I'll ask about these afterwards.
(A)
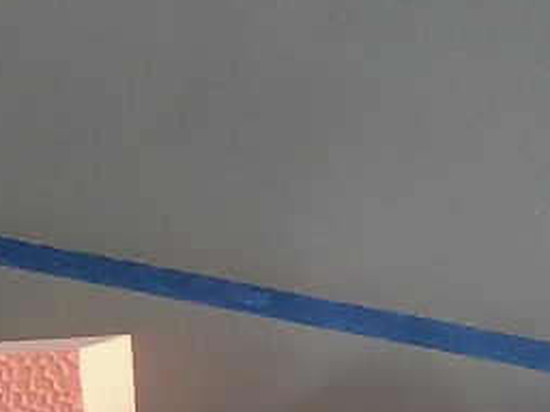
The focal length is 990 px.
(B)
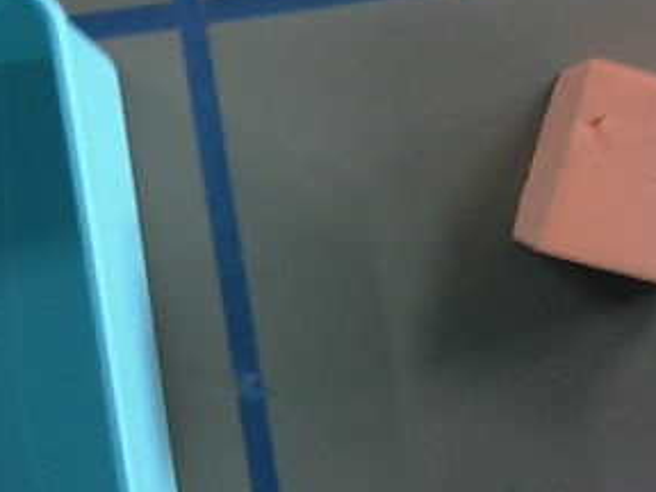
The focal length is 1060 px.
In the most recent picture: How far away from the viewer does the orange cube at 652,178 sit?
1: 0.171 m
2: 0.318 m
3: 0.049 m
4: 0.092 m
2
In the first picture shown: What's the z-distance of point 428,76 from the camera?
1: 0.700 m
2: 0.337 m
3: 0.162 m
2
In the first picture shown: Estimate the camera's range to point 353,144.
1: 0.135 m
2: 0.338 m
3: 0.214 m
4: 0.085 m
2
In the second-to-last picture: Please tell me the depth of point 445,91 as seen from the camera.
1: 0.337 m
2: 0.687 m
1
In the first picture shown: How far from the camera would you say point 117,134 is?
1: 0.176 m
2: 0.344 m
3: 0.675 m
2
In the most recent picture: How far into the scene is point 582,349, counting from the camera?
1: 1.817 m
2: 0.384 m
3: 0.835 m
2
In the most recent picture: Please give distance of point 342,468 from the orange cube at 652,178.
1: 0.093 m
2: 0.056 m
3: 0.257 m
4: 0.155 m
4
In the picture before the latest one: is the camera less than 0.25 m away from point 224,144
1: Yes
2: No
2
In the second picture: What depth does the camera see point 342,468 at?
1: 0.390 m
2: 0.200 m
1
